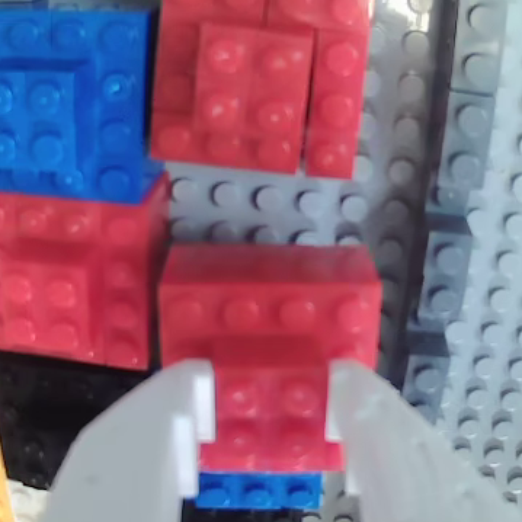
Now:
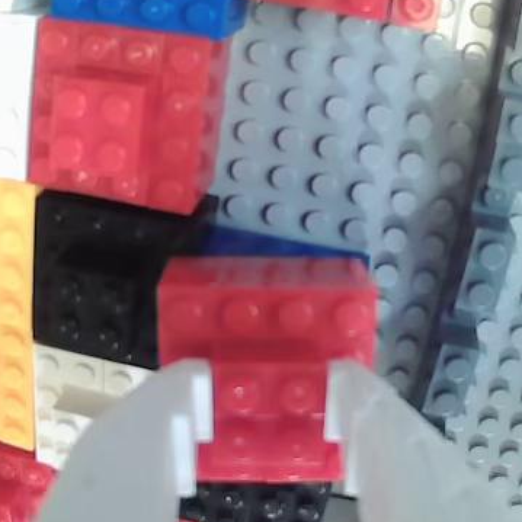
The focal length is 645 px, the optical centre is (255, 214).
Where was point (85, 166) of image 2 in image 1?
[24, 338]
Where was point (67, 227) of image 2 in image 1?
[20, 386]
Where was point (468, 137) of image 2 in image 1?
[405, 254]
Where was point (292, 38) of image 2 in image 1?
[217, 174]
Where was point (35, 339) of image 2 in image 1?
[8, 477]
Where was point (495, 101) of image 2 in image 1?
[427, 225]
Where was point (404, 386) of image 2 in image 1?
hidden
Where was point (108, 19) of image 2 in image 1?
[25, 189]
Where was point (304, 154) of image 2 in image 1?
hidden
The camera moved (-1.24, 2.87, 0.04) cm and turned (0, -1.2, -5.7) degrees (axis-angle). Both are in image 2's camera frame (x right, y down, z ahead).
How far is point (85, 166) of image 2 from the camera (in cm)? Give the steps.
In image 1: (24, 338)
Lens distortion: too large to triangulate
Estimated depth ~ 12.0 cm
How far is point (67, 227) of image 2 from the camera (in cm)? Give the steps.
In image 1: (20, 386)
Lens distortion: too large to triangulate
Estimated depth ~ 13.1 cm
